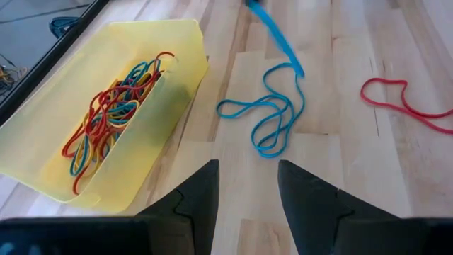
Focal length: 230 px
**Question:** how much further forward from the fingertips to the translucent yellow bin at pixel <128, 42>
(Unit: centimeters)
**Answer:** 31.4 centimeters.

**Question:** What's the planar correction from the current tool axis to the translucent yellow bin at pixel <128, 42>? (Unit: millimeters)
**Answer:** 180 millimeters left and 62 millimeters up.

